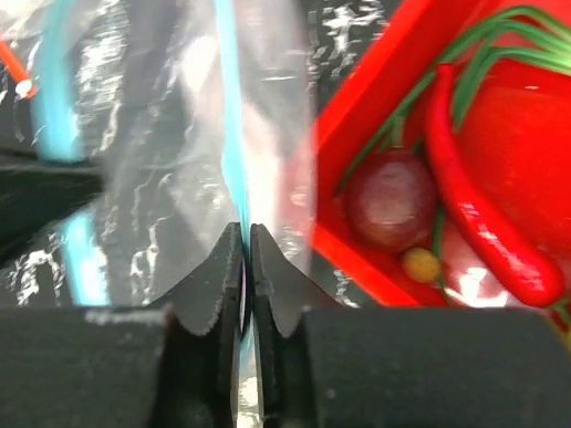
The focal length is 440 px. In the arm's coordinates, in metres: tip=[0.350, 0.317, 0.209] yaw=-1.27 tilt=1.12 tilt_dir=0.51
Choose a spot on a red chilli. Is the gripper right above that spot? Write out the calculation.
Red chilli: at (532, 278)
Spot straight below the gripper: (329, 248)
Gap right in the picture ≈ 0.107 m
Gap up in the picture ≈ -0.019 m
Picture right, in the arm's axes = (cos(yaw), sin(yaw)) = (cos(-1.27), sin(-1.27)) = (0.296, -0.955)
Picture up, in the arm's axes = (-sin(yaw), cos(yaw)) = (0.955, 0.296)
Move = gap right · picture right + gap up · picture up = 0.107 · (0.296, -0.955) + (-0.019) · (0.955, 0.296) = (0.014, -0.108) m
Target = tip + move = (0.350, 0.317) + (0.014, -0.108) = (0.364, 0.209) m
Length of the move = √(0.014² + (-0.108)²) = 0.109 m
Lined up (within 0.02 m)? 0.109 ≥ 0.02, so no
